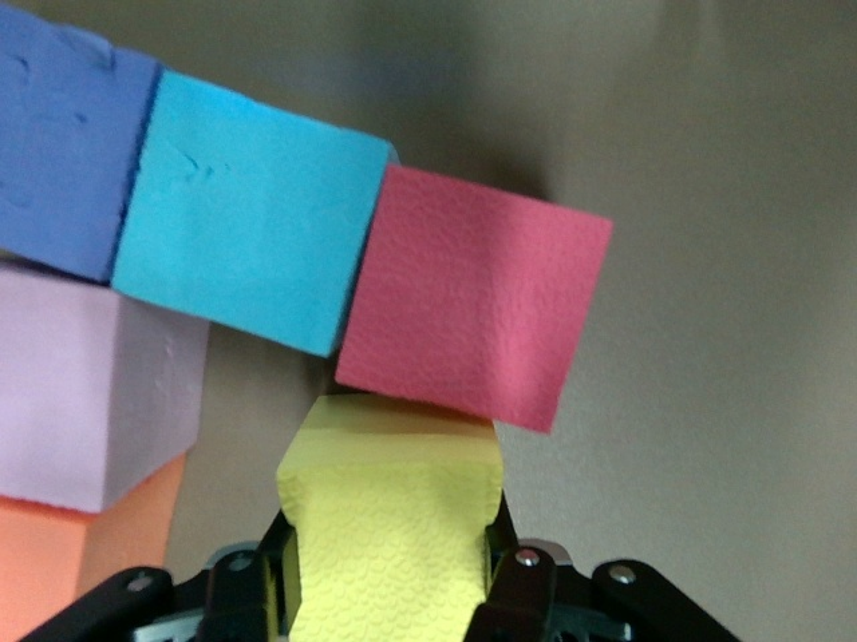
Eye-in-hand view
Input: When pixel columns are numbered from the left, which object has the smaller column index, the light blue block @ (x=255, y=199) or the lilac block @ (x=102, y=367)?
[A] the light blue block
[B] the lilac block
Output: [B]
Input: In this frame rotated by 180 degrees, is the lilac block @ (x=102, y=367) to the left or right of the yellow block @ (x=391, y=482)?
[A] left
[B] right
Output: [B]
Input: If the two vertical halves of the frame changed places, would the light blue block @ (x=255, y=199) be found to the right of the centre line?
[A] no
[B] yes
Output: [B]
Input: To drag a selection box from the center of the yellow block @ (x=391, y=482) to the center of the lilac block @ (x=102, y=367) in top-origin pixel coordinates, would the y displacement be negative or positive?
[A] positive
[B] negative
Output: [B]
